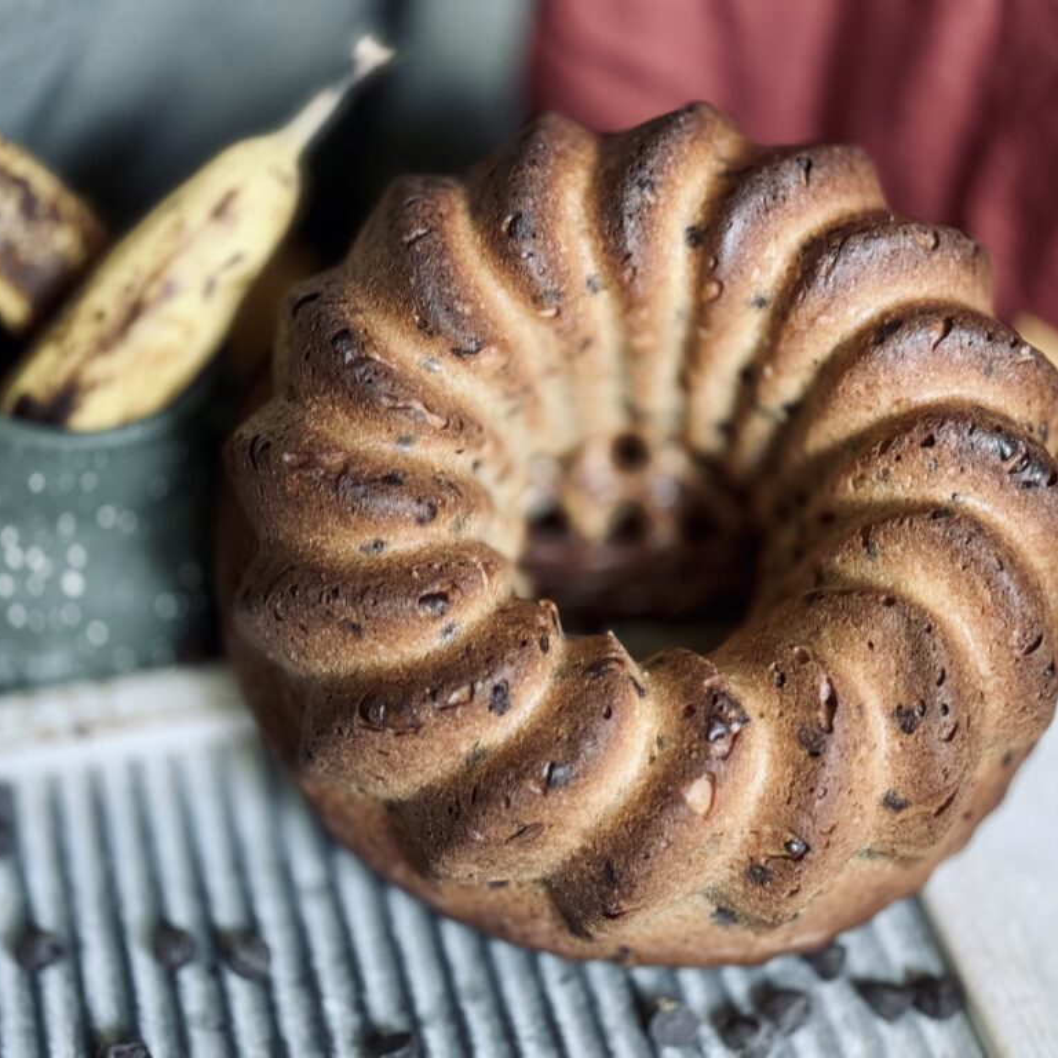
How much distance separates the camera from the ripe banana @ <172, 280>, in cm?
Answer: 70.7 cm, roughly.
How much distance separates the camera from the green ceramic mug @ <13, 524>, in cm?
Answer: 73.9 cm, roughly.
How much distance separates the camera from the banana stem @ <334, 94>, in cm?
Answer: 71.5 cm, roughly.
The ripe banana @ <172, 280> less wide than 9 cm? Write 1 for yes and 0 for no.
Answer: 1
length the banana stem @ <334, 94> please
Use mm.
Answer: Around 41 mm long.
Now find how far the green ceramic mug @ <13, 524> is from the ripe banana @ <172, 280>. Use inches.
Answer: ~3.7 in
